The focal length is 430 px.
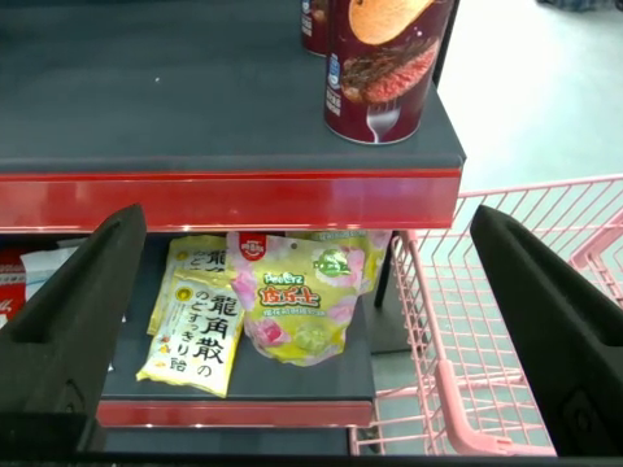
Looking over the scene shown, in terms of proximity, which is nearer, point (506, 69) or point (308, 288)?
point (308, 288)

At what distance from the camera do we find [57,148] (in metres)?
0.27

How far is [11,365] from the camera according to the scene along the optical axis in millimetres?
66

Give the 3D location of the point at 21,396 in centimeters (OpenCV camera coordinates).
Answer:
(-4.5, 2.5, 6.1)

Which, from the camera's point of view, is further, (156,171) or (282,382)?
(282,382)

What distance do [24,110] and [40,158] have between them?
0.07m

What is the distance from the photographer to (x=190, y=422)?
1.956 ft

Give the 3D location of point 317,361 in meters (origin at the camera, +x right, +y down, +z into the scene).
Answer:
(0.006, 0.183, 0.614)

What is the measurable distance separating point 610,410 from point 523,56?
8.975 ft

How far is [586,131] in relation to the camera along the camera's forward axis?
1995mm

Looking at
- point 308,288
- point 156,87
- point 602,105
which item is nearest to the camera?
point 156,87

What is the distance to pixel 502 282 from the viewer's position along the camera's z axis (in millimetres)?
115

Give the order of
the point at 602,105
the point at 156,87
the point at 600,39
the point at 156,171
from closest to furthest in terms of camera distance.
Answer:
the point at 156,171
the point at 156,87
the point at 602,105
the point at 600,39

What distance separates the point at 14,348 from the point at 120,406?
1.948ft

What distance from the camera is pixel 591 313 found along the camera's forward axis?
9.4cm

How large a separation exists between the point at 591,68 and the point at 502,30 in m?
0.51

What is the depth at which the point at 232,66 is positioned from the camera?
0.36 m

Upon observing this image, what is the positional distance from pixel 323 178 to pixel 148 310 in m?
0.49

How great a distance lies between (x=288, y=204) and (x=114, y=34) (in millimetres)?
284

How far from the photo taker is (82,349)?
0.08 m

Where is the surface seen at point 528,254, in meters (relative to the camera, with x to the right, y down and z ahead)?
(0.053, 0.005, 0.109)

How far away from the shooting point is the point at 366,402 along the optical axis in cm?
59.2

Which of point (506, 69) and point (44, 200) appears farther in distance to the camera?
point (506, 69)
